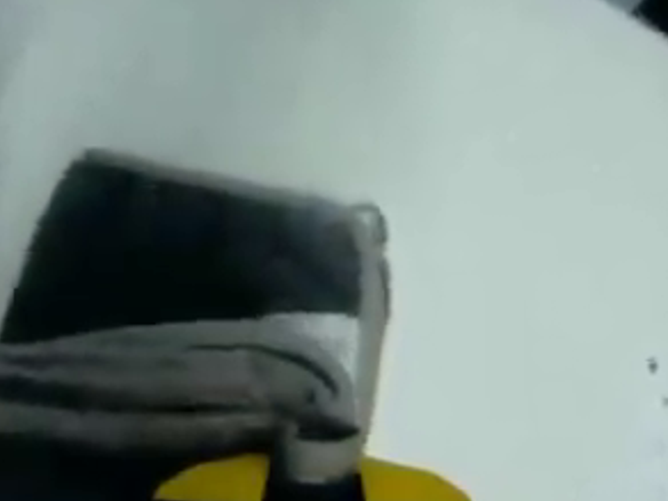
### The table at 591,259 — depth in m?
0.327 meters

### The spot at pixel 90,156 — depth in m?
0.256 meters

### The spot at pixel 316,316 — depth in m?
0.234 meters

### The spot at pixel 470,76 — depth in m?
0.368 meters

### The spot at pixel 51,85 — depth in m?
0.270 meters

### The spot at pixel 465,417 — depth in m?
0.258 meters

